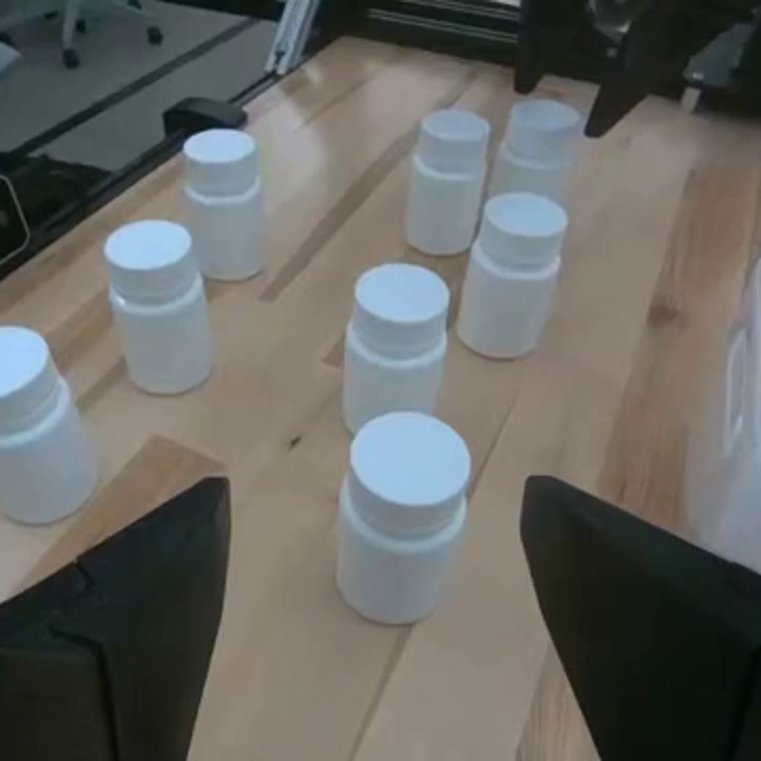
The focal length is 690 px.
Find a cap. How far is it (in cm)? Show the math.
Pixel: (218, 149)
Opposite edges: (184, 162), (256, 162)
Span in the image = 256 - 184 = 72 px
Actual span ~ 3.5 cm
Depth = focal length * actual span / span in the image = 690 * 3.5 / 72 = 33.5 cm
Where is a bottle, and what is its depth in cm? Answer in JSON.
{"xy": [17, 419], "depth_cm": 22.9}
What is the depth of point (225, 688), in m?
0.23
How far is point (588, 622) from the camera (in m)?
0.09
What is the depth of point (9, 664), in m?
0.04
